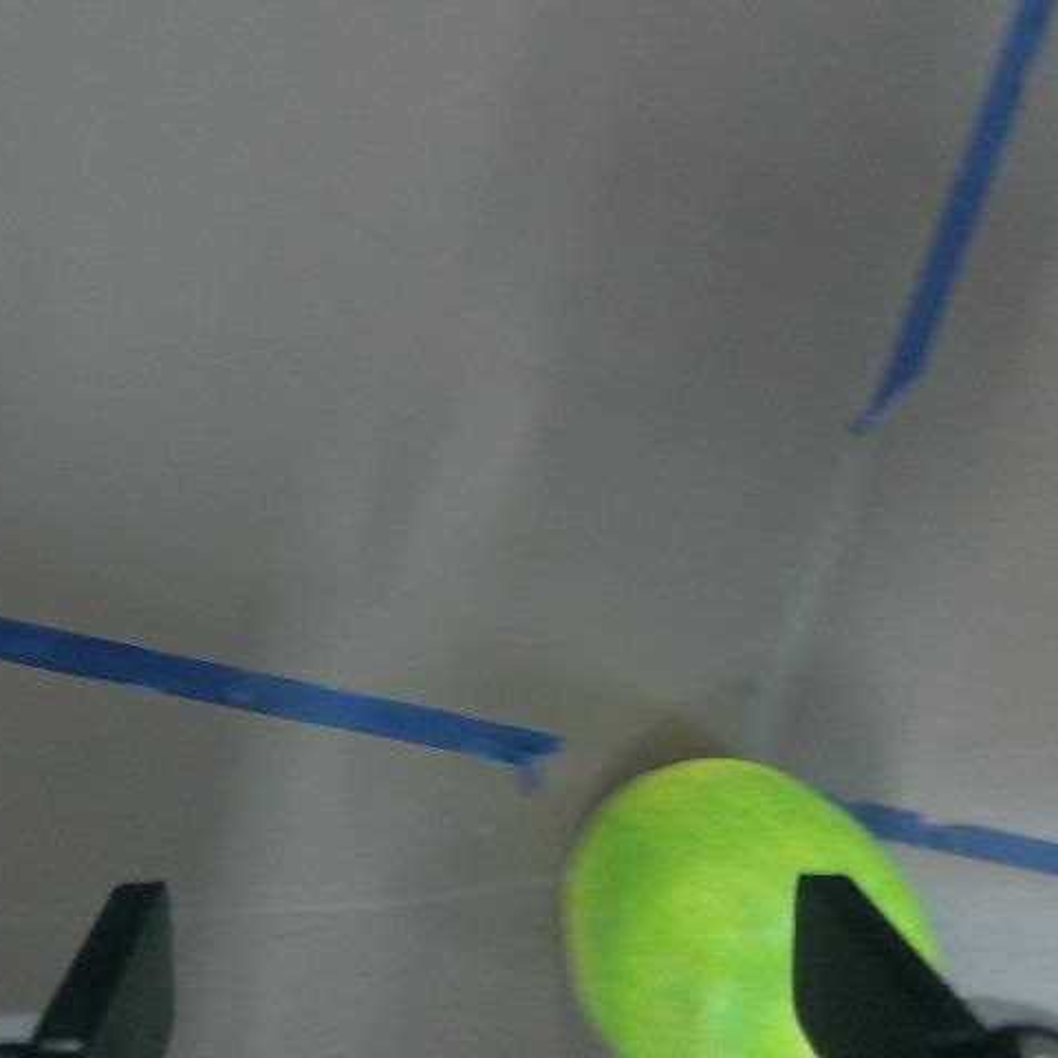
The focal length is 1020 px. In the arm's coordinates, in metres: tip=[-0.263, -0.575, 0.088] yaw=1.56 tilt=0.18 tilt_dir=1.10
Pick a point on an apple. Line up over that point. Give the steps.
Apple: pixel (686, 865)
Spot straight below the gripper: (387, 698)
Error right in the image ≈ 0.061 m
Error up in the image ≈ -0.031 m
Image right, in the arm's axes = (cos(yaw), sin(yaw)) = (cos(1.56), sin(1.56)) = (0.011, 1.000)
Image up, in the arm's axes = (-sin(yaw), cos(yaw)) = (-1.000, 0.011)
Move = error right × image right + error up × image up = 0.061 × (0.011, 1.000) + (-0.031) × (-1.000, 0.011) = (0.032, 0.061) m
New position = tip + move = (-0.263, -0.575) + (0.032, 0.061) = (-0.231, -0.514) m
Length of the move = √(0.032² + 0.061²) = 0.069 m
Lined up before the move (within 0.02 m)? 0.069 ≥ 0.02, so no
